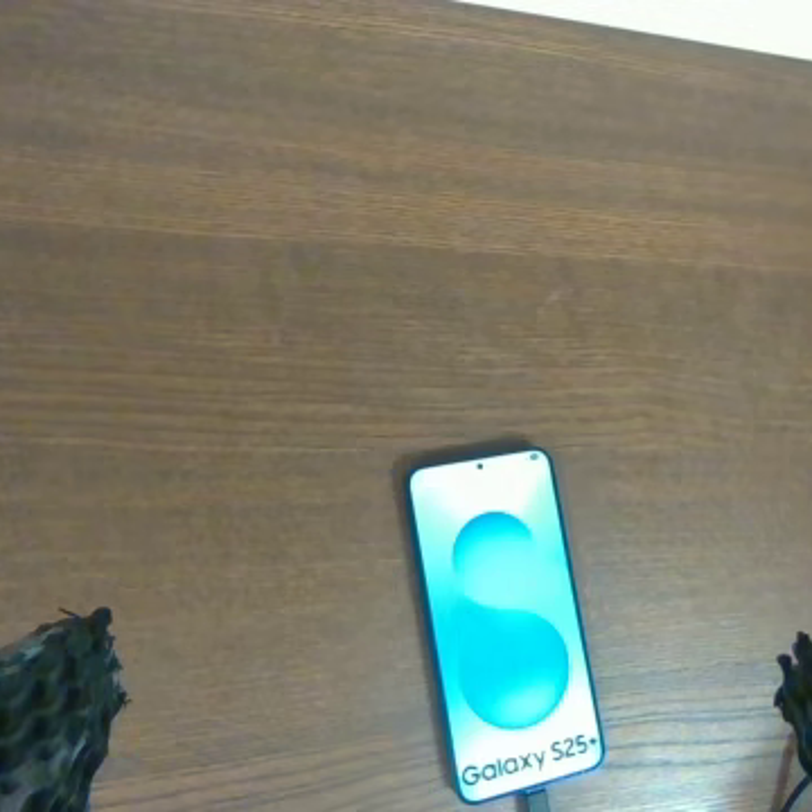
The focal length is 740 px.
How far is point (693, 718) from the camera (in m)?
0.379
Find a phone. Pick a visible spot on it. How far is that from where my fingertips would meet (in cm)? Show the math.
Where the fingertips would meet: at (458, 666), depth ≈ 9.5 cm
Phone: at (488, 517), depth ≈ 35.7 cm
Forward = object depth - fingertip depth = 35.7 - 9.5 = 26.2 cm
Right of the fingertips ≈ 1.2 cm
Down from the fingertips ≈ 2.0 cm
Distance = √(forward² + right² + down²) = √(26.2² + 1.2² + 2.0²) = 26.3 cm
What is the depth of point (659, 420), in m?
0.402
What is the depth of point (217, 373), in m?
0.343
